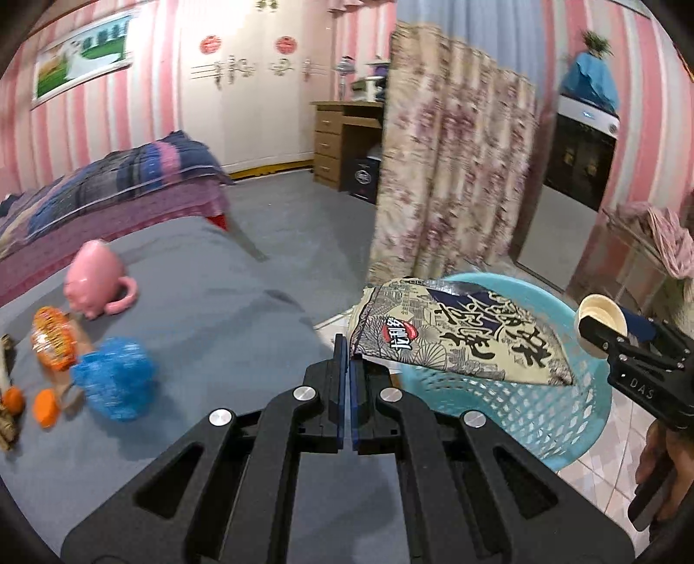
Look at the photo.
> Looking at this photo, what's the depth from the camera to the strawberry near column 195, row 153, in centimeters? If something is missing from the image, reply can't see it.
can't see it
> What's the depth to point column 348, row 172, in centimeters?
200.0
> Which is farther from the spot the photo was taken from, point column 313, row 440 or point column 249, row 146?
point column 249, row 146
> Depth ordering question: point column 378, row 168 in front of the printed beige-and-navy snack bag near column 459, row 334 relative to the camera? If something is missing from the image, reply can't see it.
no
